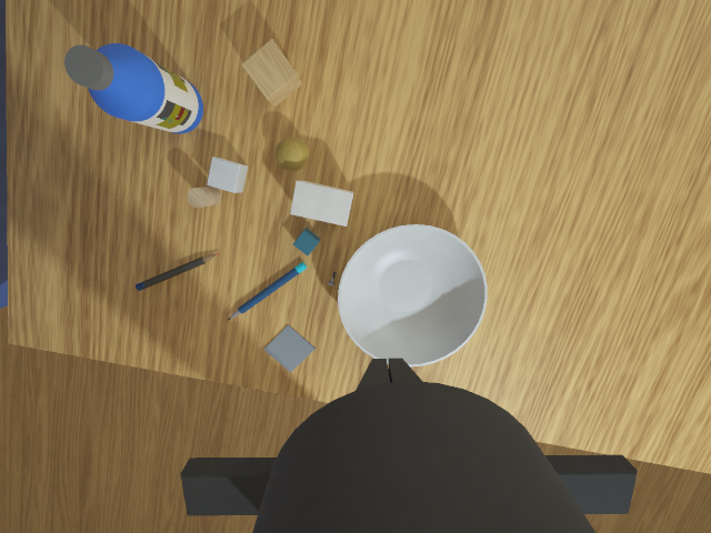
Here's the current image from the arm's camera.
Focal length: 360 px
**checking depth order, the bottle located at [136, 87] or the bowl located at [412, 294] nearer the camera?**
The bottle

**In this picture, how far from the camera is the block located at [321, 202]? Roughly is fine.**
Roughly 403 millimetres

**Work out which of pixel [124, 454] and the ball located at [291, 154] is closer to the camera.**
The ball located at [291, 154]

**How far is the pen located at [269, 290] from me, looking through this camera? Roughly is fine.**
Roughly 478 millimetres

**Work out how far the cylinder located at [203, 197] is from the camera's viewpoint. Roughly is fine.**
Roughly 415 millimetres

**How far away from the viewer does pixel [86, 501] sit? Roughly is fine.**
Roughly 1599 millimetres

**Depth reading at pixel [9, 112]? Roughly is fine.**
Roughly 432 millimetres

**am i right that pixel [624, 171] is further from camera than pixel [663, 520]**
Nope

